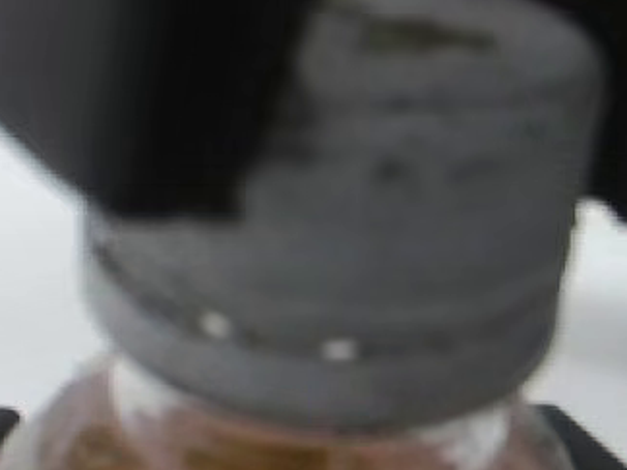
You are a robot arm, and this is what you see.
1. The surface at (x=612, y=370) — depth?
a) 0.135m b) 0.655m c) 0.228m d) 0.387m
d
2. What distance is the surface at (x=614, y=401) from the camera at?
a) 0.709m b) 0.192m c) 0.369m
c
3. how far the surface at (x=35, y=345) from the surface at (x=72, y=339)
0.014m
